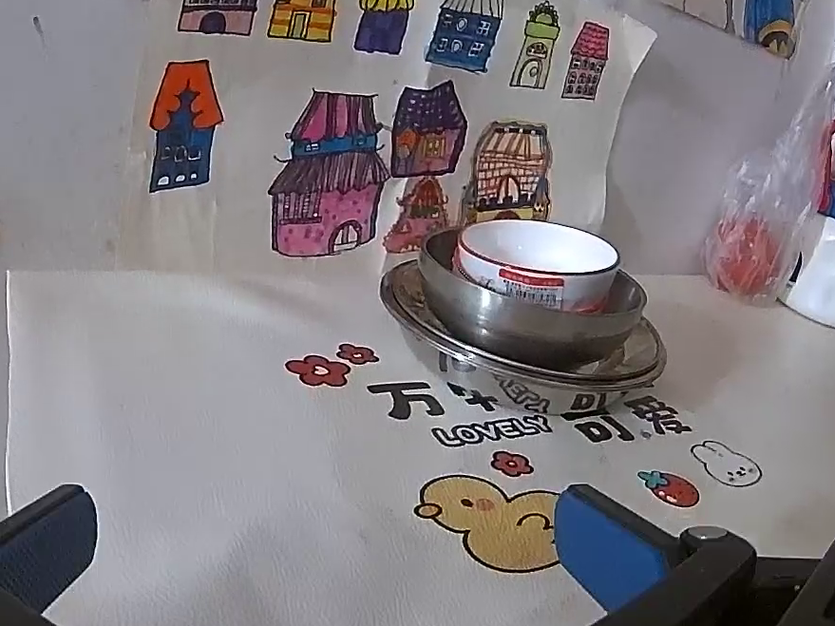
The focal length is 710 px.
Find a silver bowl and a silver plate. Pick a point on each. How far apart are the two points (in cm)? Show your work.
Silver bowl: at (525, 331), depth ≈ 33.4 cm
Silver plate: at (546, 392), depth ≈ 33.9 cm
Offset across the image ≈ 3.3 cm
Depth offset = 33.9 - 33.4 = 0.5 cm
Total distance = √(offset across the image² + depth offset²) = √(3.3² + 0.5²) = 3.3 cm
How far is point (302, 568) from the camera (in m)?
0.229
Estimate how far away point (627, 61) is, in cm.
50.5
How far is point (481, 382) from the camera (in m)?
0.348
